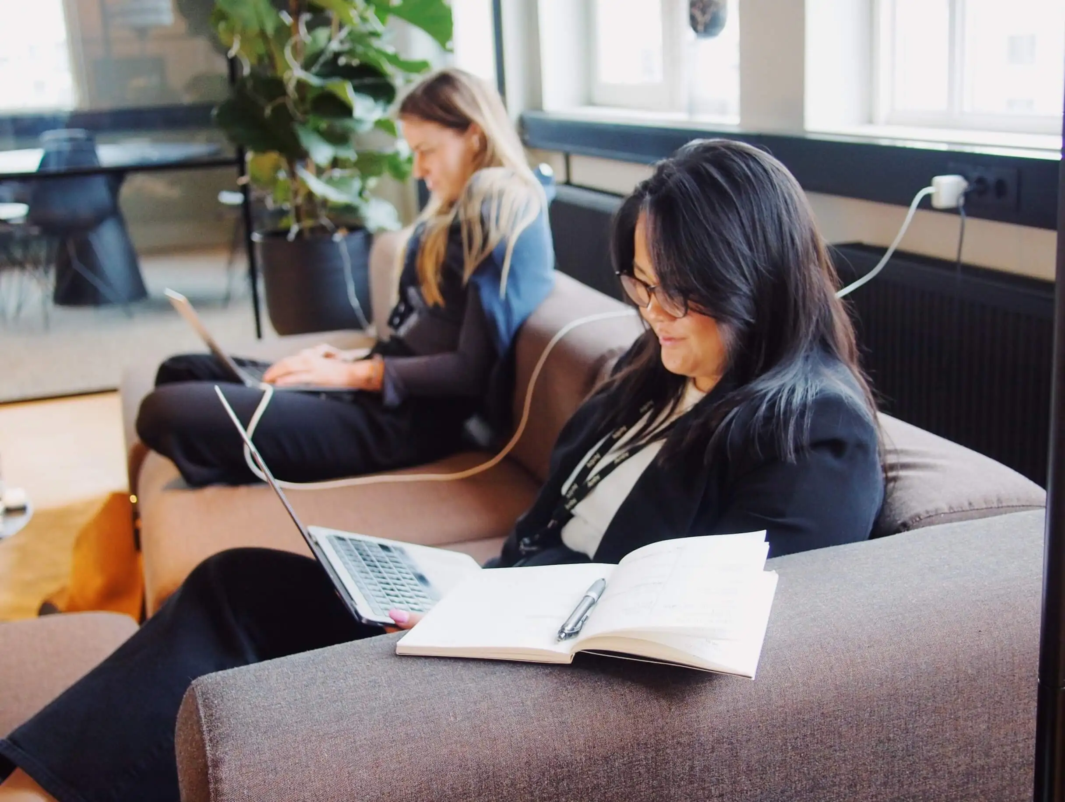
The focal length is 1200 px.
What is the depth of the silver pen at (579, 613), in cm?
108.5
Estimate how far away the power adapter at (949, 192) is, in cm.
207.2
